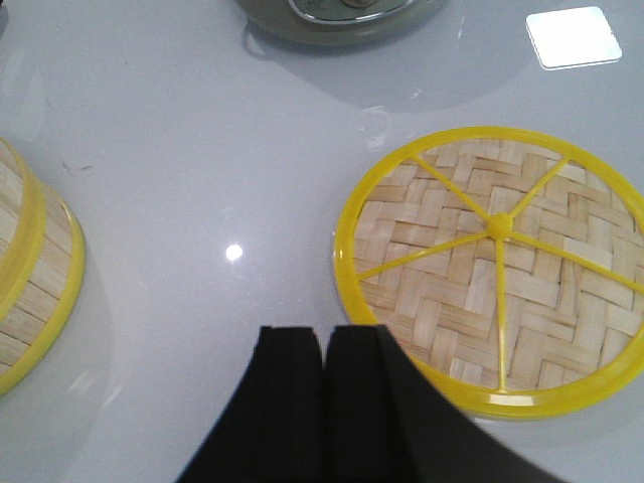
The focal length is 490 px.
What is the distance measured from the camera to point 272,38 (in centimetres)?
51.9

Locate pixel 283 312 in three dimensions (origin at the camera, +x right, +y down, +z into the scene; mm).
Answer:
(-26, 60, 362)

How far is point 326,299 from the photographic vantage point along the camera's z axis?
0.363m

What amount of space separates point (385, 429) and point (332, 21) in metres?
0.410

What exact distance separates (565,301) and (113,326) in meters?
0.314

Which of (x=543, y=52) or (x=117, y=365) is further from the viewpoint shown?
(x=543, y=52)

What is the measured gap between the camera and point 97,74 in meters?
0.525

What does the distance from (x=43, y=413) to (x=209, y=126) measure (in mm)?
269

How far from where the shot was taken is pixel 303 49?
0.505 metres

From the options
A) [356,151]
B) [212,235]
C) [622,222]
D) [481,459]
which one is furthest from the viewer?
[356,151]

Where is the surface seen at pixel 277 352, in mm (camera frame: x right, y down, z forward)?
(-9, 26, 104)

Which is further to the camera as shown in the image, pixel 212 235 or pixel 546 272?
pixel 212 235

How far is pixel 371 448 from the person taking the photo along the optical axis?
0.268 ft

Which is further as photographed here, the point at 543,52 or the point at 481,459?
the point at 543,52

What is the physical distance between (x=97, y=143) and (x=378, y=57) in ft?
0.926

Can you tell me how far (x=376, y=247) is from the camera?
0.352m

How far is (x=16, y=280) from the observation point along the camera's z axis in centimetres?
33.2

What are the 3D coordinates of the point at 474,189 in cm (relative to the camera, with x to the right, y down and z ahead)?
(11.1, -2.9, 35.3)

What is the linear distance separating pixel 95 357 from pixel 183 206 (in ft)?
0.446

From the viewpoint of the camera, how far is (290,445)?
0.255ft

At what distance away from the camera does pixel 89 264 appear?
405 millimetres

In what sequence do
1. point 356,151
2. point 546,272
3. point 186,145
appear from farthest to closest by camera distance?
point 186,145
point 356,151
point 546,272

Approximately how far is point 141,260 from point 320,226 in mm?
147
